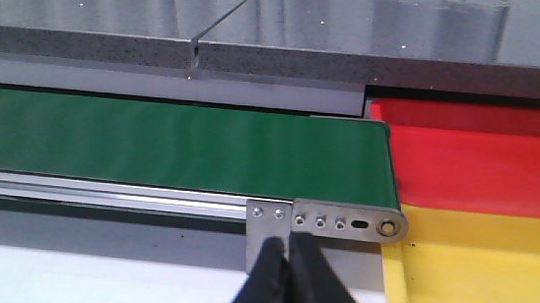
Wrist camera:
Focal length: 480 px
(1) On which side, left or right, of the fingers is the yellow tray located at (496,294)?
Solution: right
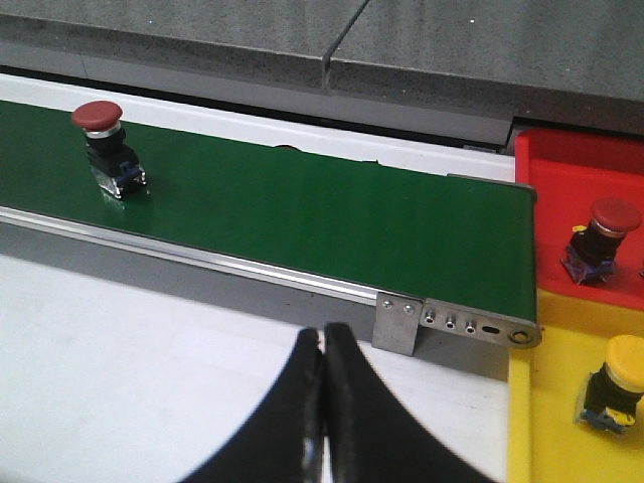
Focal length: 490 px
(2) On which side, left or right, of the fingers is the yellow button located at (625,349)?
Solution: right
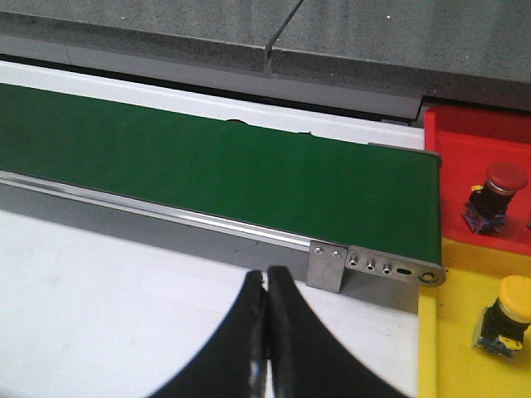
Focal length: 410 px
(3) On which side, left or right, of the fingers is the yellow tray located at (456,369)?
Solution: right
